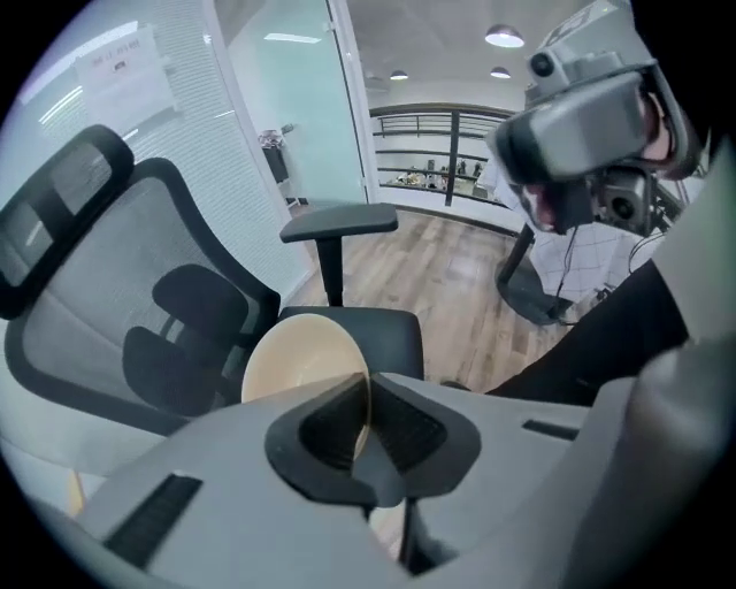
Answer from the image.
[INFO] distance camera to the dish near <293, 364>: 13.5 centimetres
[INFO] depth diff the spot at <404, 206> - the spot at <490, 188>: 103.9 centimetres
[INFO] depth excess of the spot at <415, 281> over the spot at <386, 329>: 64.8 centimetres
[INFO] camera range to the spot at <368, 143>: 122.5 centimetres
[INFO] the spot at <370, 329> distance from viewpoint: 47.3 centimetres
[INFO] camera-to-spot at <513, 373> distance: 66.1 centimetres
